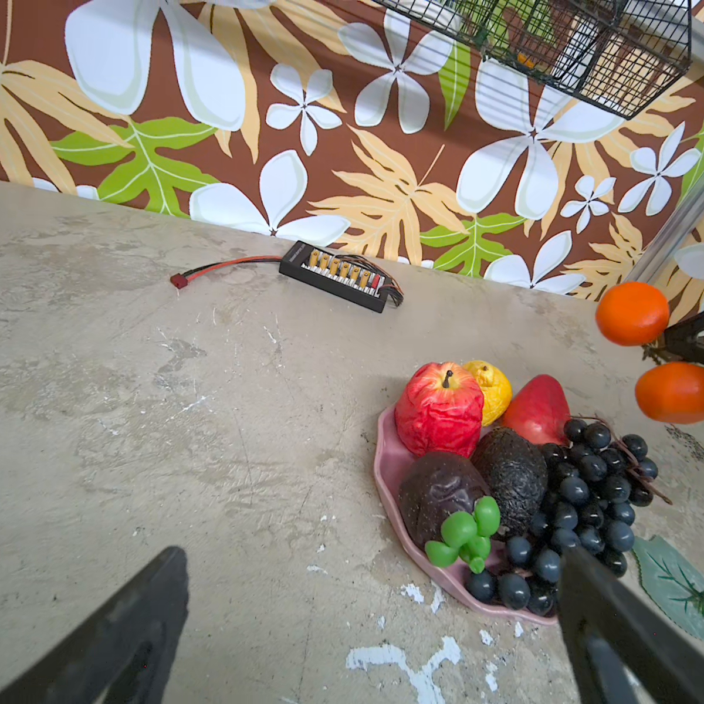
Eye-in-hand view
The distance from the fingertips to the dark purple fruit at [514, 592] is 187 mm.
The off-center distance of the pink fruit bowl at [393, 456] from the gripper centerline is 17 mm right.
Seen from the wrist camera, the avocado at [506, 458] is offset from the fingertips by 97 mm right.
